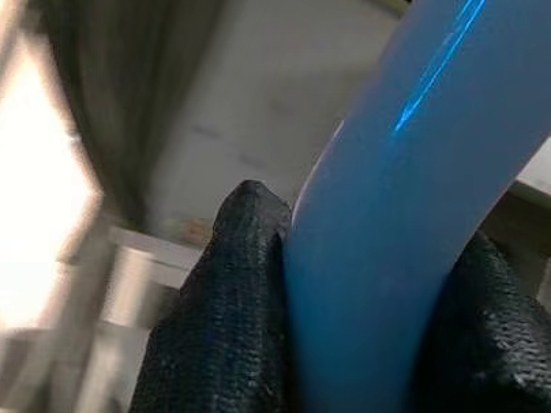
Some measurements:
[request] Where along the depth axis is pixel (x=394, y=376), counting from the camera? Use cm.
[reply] about 6.9 cm
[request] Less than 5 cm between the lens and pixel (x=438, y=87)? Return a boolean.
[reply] false
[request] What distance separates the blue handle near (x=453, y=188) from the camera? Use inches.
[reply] about 2.5 in
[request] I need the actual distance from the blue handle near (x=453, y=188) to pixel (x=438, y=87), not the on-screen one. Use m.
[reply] about 0.012 m
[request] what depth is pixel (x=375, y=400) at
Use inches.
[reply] about 2.7 in
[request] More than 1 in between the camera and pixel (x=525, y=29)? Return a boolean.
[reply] true
